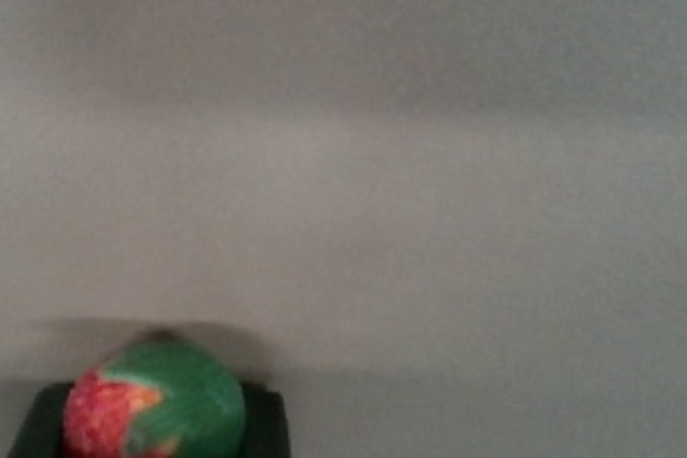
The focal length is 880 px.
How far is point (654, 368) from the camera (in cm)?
15.1
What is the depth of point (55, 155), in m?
0.14
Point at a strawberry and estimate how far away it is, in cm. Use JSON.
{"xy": [157, 416], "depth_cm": 13.3}
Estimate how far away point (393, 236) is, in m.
0.14
